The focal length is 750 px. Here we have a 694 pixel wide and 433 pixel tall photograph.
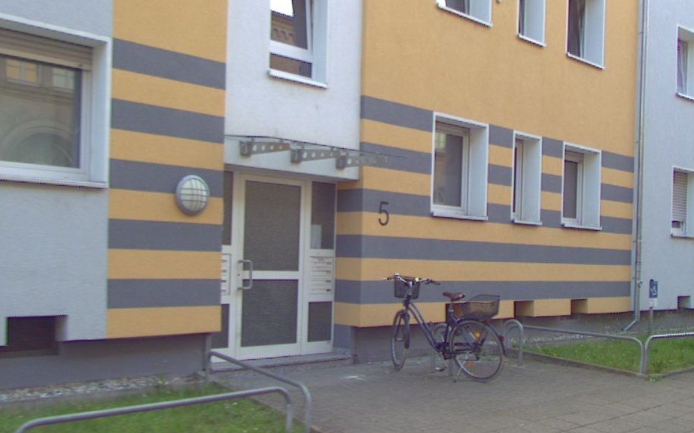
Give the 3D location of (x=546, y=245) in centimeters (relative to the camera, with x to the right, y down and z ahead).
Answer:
(320, 46, 1222)

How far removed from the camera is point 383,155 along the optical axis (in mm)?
8732

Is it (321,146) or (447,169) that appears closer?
(321,146)

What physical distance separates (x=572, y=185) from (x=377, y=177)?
562 centimetres

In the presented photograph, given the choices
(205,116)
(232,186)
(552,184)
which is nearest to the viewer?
(205,116)

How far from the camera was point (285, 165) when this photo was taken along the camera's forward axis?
856 cm

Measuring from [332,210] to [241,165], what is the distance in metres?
1.63

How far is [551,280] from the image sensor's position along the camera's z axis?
12.3 m

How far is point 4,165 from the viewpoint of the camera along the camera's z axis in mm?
6652

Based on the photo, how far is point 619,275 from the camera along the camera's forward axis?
45.5ft

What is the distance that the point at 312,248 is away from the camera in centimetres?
935

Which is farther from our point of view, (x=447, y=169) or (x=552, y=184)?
(x=552, y=184)

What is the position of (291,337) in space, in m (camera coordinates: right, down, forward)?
(-0.69, 1.44, 9.09)

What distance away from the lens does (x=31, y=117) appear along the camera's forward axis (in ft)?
23.1

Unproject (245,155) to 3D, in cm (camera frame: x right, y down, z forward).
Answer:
(-112, -64, 818)

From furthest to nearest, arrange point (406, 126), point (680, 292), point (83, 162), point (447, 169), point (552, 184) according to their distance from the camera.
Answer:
1. point (680, 292)
2. point (552, 184)
3. point (447, 169)
4. point (406, 126)
5. point (83, 162)

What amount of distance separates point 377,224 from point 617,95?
6.62 meters

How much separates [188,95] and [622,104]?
9.22 m

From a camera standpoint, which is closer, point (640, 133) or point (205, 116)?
point (205, 116)

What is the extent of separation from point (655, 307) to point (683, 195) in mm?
3388

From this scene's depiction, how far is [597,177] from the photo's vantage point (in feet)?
44.5

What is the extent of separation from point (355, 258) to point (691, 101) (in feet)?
32.1

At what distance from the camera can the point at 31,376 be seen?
6.56 meters
